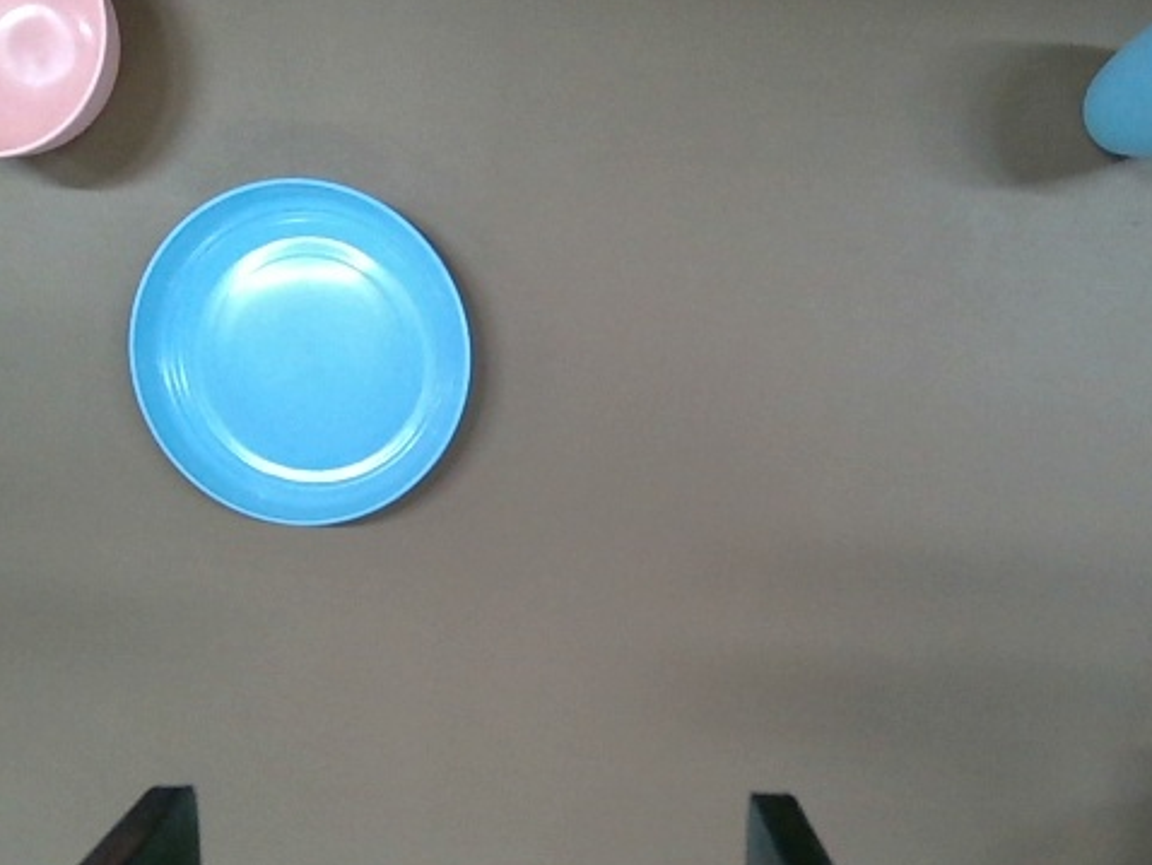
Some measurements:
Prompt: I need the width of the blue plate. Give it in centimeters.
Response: 19.6 centimeters, roughly.

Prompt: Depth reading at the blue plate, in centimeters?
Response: Close to 54.6 centimeters.

